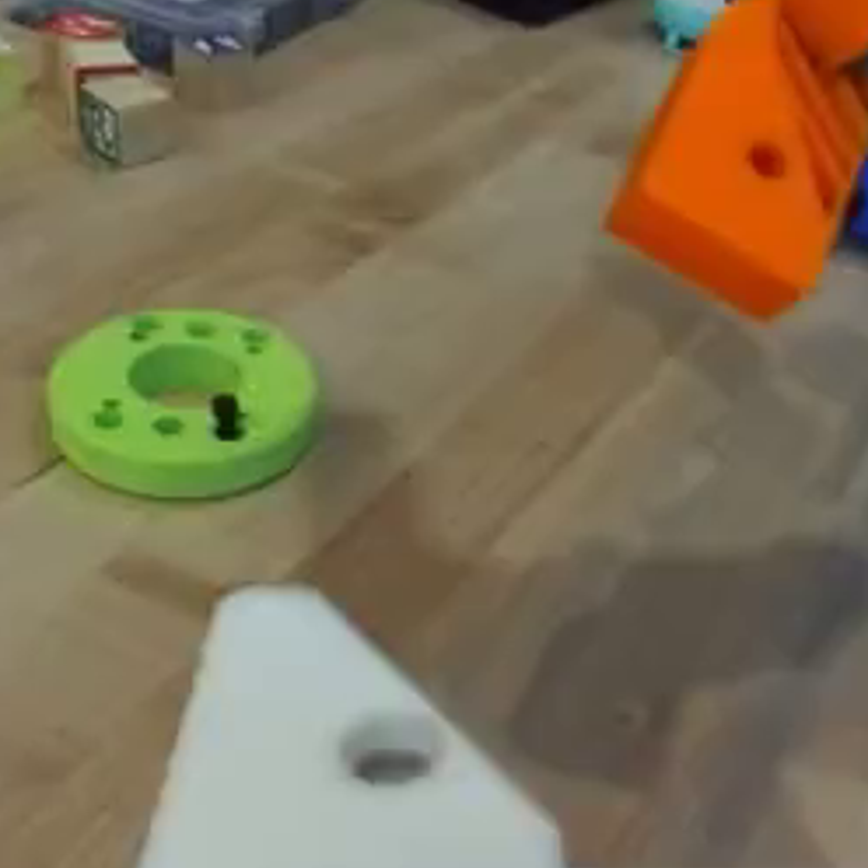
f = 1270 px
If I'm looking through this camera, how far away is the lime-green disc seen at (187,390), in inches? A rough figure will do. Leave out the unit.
18
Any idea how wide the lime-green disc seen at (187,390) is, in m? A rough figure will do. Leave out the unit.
0.09
